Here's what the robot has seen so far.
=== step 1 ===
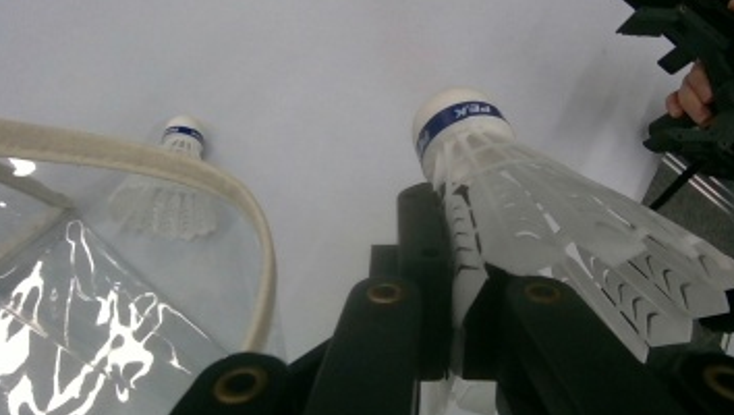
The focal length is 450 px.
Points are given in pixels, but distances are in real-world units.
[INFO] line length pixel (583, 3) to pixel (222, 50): 14 inches
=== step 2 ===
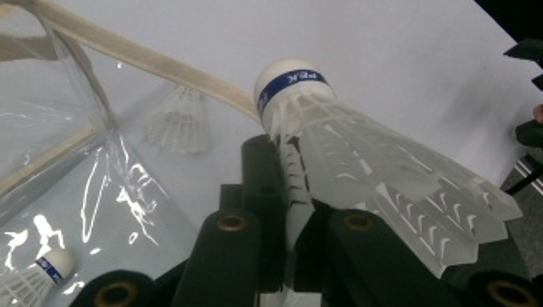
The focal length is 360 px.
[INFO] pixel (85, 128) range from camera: 13 inches
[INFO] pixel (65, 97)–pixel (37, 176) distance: 3 inches
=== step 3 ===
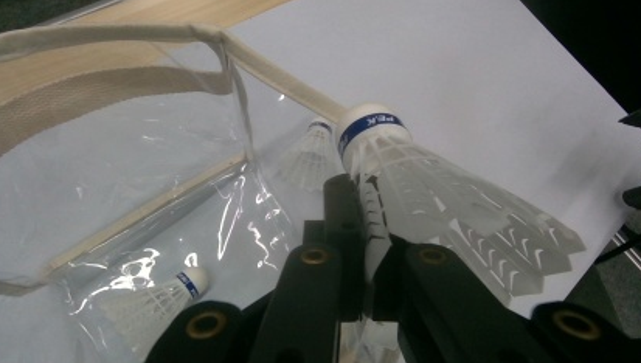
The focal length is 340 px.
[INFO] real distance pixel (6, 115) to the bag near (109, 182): 7 inches
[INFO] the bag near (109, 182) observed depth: 13 inches
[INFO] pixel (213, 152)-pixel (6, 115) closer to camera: pixel (6, 115)
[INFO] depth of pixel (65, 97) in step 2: 13 inches
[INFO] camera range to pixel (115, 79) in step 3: 8 inches
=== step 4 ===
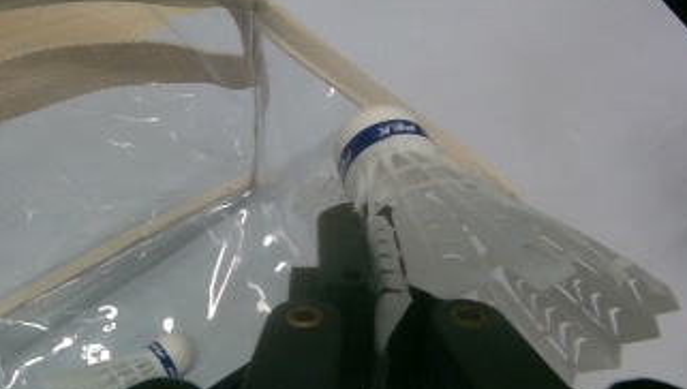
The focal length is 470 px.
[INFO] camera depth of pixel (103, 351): 11 inches
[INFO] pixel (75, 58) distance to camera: 7 inches
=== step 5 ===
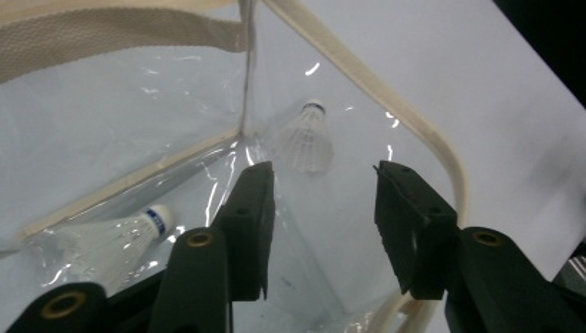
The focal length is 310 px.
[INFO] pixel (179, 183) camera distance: 12 inches
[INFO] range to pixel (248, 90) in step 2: 16 inches
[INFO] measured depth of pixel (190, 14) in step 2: 16 inches
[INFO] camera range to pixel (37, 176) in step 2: 12 inches
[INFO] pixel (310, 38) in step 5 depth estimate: 6 inches
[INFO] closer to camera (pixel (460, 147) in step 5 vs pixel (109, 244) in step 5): pixel (109, 244) in step 5
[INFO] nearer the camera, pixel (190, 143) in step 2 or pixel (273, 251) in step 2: pixel (273, 251) in step 2
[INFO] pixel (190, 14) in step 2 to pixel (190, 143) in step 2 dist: 6 inches
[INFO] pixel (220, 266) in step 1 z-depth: 12 inches
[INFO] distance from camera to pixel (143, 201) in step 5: 11 inches
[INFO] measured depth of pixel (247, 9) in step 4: 6 inches
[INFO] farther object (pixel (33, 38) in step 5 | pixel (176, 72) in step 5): pixel (176, 72) in step 5
